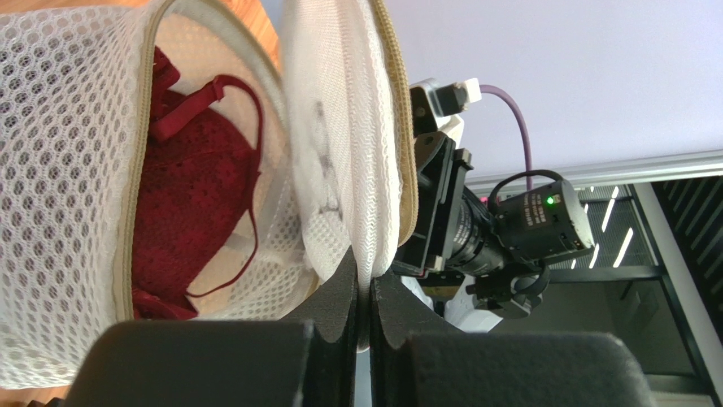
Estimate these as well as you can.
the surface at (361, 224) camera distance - 4.3 inches
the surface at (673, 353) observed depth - 129.4 inches
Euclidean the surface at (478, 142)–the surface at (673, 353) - 154.8 inches
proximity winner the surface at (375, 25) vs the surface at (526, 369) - The surface at (526, 369)
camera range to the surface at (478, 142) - 26.7 inches
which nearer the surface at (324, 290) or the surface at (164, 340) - The surface at (164, 340)
